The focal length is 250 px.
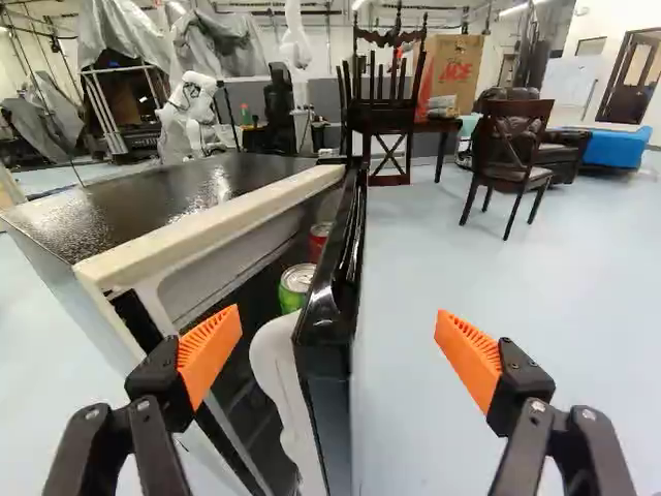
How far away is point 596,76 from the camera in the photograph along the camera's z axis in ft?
16.688

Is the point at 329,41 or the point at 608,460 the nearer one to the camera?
the point at 608,460

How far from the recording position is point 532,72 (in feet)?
11.034

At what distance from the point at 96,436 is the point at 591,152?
4452 millimetres

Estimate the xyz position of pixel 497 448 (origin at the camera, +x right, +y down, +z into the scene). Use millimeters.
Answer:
(481, 592, 749)

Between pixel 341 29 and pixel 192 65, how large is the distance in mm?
5585

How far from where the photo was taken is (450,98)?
2.045 m

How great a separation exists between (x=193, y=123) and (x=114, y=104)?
12.227 ft

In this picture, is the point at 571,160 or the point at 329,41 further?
the point at 329,41

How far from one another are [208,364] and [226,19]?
4.309 meters

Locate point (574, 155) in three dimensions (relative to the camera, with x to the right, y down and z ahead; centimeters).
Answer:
(245.5, -107.5, 254.6)

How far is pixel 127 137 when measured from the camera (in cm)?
458.5

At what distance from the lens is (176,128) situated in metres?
2.394

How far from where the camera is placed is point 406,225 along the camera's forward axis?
6.956ft

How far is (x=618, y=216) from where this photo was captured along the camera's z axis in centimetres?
213.5

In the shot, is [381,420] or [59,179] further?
[59,179]

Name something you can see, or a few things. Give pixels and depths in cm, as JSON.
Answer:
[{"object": "fridge", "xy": [197, 197], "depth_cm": 35.5}]

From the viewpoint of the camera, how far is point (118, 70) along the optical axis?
3.607 m
